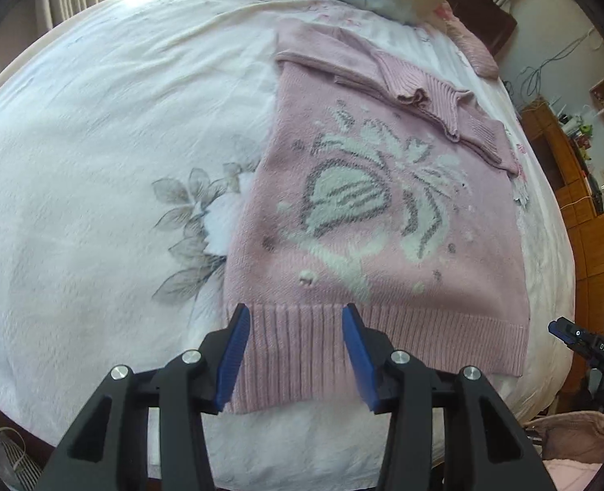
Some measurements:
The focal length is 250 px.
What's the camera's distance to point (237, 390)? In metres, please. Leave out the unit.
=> 0.144
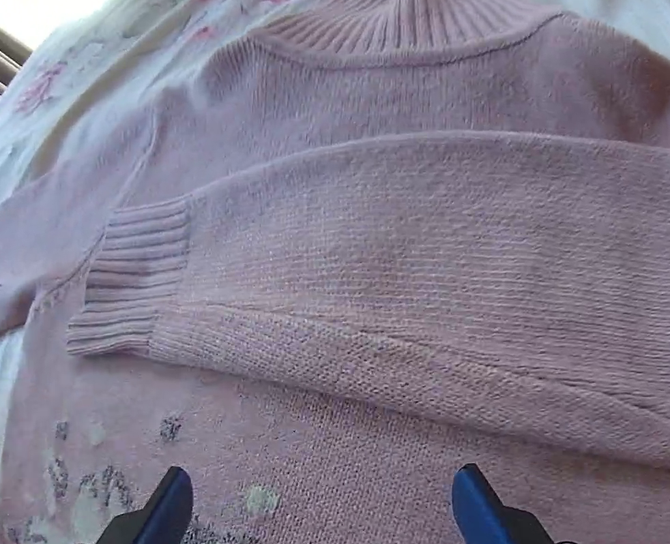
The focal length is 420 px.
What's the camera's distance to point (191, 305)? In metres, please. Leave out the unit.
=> 0.190
